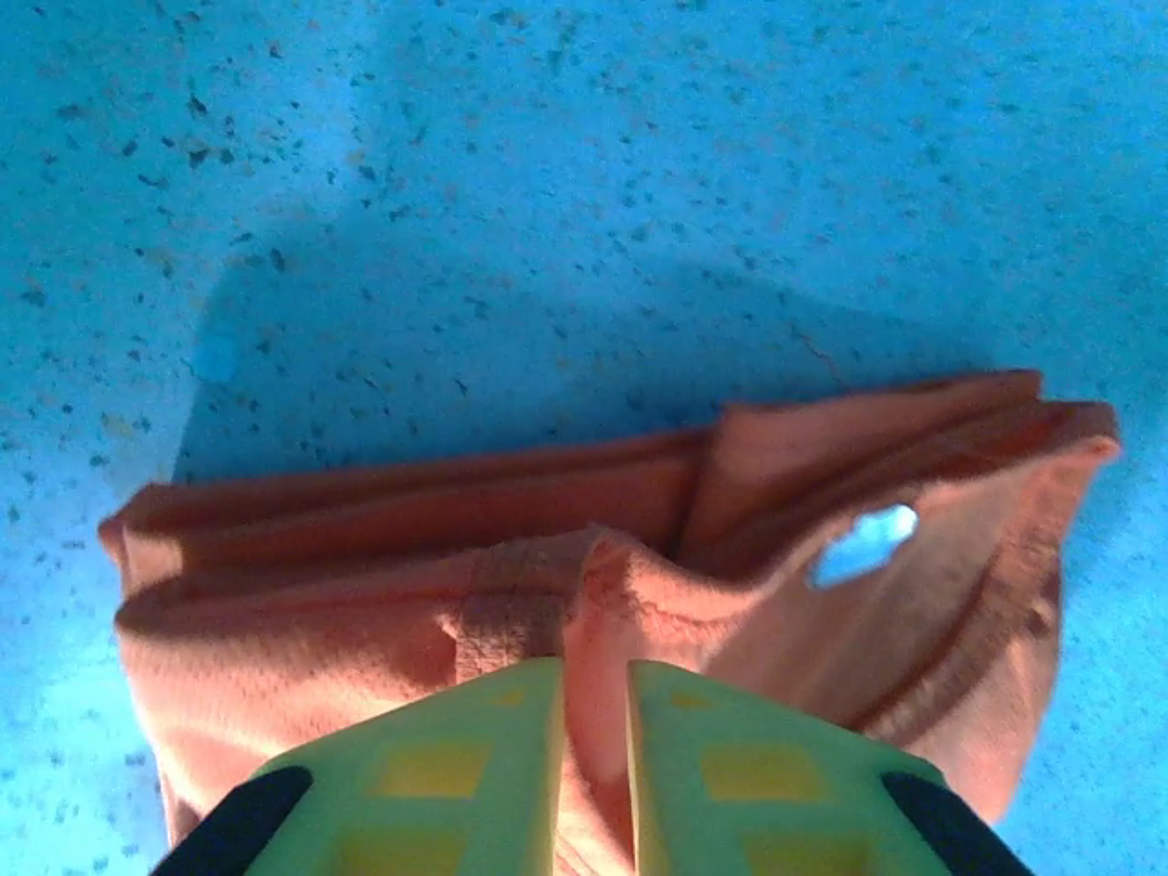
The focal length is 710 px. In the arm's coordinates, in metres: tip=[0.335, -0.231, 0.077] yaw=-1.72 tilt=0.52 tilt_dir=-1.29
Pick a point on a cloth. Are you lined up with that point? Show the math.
Cloth: at (298, 606)
Spot straight below the gripper: (556, 653)
Gap right in the image ≈ -0.033 m
Gap up in the image ≈ 0.005 m
Image right, in the arm's axes = (cos(yaw), sin(yaw)) = (cos(-1.72), sin(-1.72)) = (-0.149, -0.989)
Image up, in the arm's axes = (-sin(yaw), cos(yaw)) = (0.989, -0.149)
Move = gap right × image right + gap up × image up = -0.033 × (-0.149, -0.989) + 0.005 × (0.989, -0.149) = (0.010, 0.032) m
New position = tip + move = (0.335, -0.231) + (0.010, 0.032) = (0.345, -0.199) m
Distance to move = √(0.010² + 0.032²) = 0.034 m
Lined up (within 0.02 m)? 0.034 ≥ 0.02, so no
